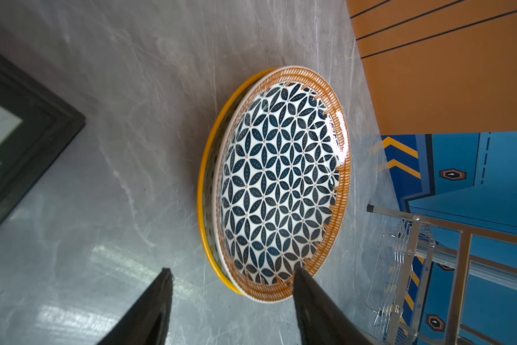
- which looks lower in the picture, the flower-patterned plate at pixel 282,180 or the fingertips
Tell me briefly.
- The fingertips are lower in the picture.
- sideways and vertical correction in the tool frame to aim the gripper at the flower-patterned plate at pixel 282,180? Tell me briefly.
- Shift 5.3 centimetres right and 2.0 centimetres down.
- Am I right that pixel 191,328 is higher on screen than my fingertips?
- No.
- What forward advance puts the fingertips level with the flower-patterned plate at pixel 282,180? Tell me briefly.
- Approx. 12.6 centimetres.
